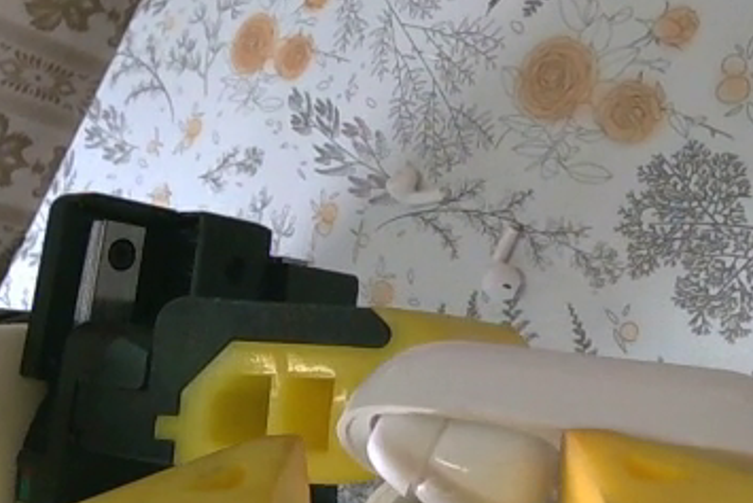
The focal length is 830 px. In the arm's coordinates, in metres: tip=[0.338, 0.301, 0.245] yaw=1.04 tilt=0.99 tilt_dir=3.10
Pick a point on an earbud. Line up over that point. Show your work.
Earbud: pixel (469, 482)
Going straight down, the gripper lands at: (434, 472)
Gap right in the picture ≈ 0.005 m
Gap up in the picture ≈ -0.001 m
Picture right, in the arm's axes = (cos(yaw), sin(yaw)) = (cos(1.04), sin(1.04)) = (0.506, 0.862)
Picture up, in the arm's axes = (-sin(yaw), cos(yaw)) = (-0.862, 0.506)
Move = gap right × picture right + gap up × picture up = 0.005 × (0.506, 0.862) + (-0.001) × (-0.862, 0.506) = (0.003, 0.004) m
Target = tip + move = (0.338, 0.301) + (0.003, 0.004) = (0.341, 0.305) m
Distance to move = √(0.003² + 0.004²) = 0.005 m
Lined up already (within 0.02 m)? 0.005 < 0.02, so yes
